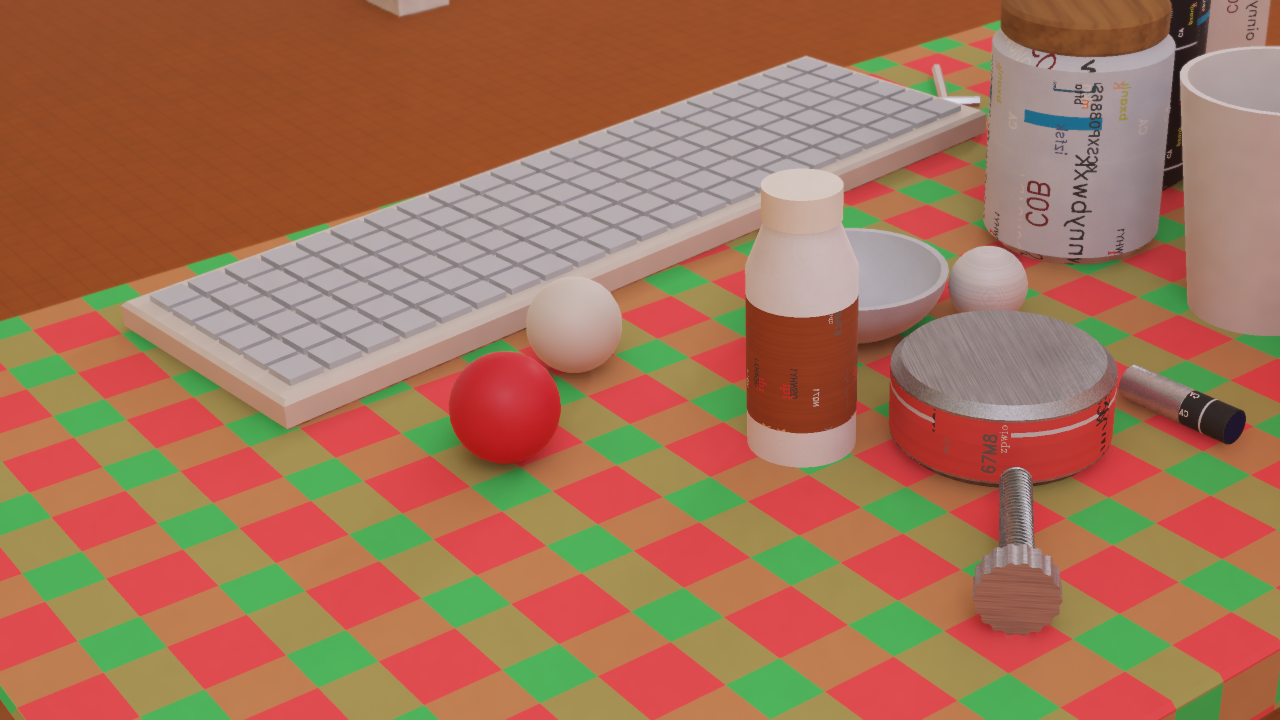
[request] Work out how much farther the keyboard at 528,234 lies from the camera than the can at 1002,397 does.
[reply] Around 186 mm
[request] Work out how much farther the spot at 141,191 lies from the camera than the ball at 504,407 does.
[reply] Around 1896 mm
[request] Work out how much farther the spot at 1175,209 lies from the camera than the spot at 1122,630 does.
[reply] Around 295 mm
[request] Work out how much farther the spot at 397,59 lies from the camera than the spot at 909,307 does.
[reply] Around 2249 mm
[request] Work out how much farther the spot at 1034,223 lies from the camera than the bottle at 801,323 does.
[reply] Around 168 mm
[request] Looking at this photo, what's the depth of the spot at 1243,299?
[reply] Around 824 mm
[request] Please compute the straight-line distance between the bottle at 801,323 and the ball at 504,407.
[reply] Around 114 mm
